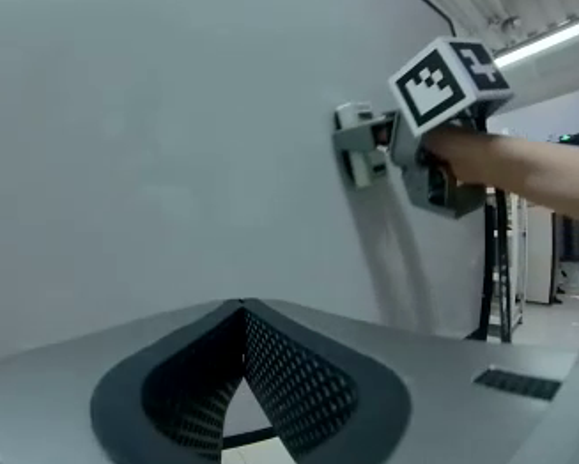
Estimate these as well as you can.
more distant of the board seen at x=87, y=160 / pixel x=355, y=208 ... pixel x=355, y=208
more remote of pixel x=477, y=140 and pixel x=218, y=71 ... pixel x=218, y=71
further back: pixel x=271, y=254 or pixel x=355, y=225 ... pixel x=355, y=225
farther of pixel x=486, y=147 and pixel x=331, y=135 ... pixel x=331, y=135
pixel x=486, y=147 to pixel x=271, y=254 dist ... 23.3 centimetres
